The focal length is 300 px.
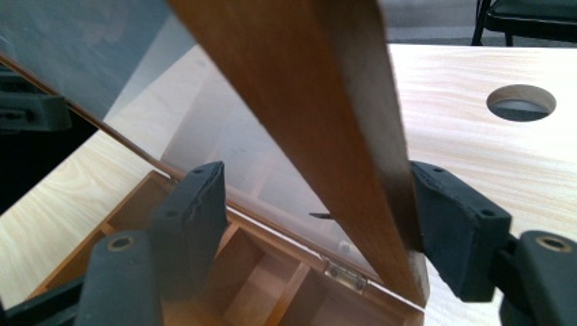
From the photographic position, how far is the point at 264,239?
0.677 ft

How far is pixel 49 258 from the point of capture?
13.47 inches

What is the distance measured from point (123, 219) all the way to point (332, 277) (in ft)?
0.671

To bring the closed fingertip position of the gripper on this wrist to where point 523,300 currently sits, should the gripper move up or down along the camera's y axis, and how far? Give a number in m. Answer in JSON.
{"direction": "down", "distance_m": 0.021}

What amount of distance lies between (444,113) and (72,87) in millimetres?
299

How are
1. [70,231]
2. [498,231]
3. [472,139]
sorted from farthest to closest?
[70,231]
[472,139]
[498,231]

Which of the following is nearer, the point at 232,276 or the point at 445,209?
the point at 445,209

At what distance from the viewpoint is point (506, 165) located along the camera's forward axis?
0.758ft

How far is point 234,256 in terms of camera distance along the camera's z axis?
22.8 cm

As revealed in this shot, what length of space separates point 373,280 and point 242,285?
12.1cm

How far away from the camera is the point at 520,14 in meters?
0.700

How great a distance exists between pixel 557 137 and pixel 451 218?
0.237 m

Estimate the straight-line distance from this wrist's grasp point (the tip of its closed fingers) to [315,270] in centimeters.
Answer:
9.4

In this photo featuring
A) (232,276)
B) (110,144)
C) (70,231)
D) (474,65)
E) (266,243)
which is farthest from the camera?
(110,144)

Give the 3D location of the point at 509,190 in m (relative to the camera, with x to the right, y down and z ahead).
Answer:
(0.165, 0.021, 0.218)

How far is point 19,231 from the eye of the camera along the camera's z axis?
39.3 cm

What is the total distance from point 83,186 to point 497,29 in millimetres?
966

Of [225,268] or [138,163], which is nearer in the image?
[225,268]

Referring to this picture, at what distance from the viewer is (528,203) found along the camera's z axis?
0.684 ft

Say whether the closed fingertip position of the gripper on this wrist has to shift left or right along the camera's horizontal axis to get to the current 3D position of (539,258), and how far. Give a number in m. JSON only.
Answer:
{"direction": "right", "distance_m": 0.040}

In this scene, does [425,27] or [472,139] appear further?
[425,27]

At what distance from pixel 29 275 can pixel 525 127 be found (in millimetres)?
527

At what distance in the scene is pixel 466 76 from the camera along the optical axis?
11.96 inches

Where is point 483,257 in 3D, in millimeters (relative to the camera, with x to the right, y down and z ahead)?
(45, 22, 67)

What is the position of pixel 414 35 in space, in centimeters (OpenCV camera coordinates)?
(60.1, -60.4, 140.0)

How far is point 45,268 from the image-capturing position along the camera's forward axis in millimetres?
333

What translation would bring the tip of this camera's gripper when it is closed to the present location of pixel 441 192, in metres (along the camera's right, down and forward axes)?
(0.031, 0.001, -0.035)
